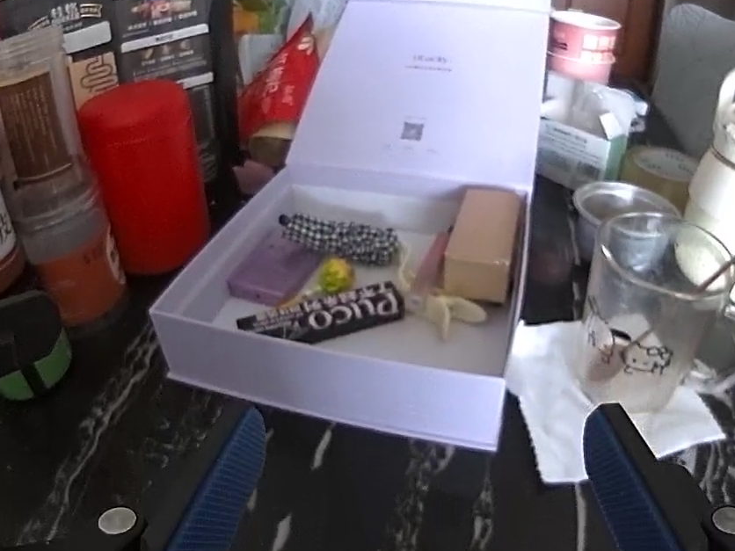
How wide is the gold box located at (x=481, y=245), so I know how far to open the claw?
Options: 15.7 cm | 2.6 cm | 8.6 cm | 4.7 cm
4.7 cm
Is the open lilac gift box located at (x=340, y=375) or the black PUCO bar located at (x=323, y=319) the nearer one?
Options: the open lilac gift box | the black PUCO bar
the open lilac gift box
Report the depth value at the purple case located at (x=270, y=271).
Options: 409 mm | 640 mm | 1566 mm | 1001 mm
409 mm
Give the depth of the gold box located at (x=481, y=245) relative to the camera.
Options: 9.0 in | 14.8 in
14.8 in
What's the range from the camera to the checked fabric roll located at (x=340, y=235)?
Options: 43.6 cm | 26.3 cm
43.6 cm
